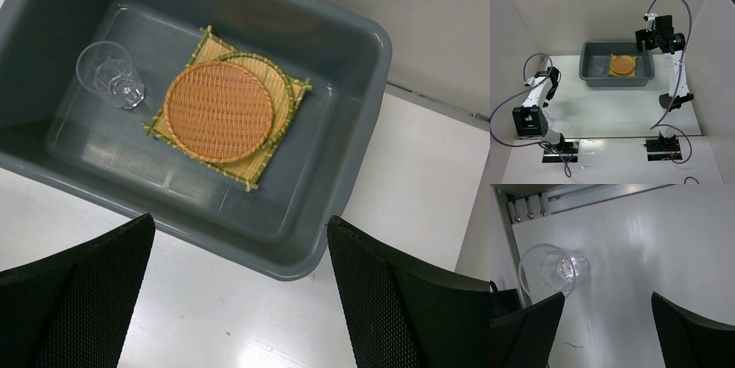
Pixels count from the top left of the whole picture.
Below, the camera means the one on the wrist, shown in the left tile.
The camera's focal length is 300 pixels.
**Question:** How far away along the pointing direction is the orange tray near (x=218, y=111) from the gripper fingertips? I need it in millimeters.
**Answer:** About 335 millimeters

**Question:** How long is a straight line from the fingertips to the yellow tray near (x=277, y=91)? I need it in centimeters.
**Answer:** About 41.2 centimeters

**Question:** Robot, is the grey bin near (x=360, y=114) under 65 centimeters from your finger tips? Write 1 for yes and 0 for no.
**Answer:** 1

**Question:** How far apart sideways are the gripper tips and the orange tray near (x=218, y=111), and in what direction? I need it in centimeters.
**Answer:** 5.2 centimeters left

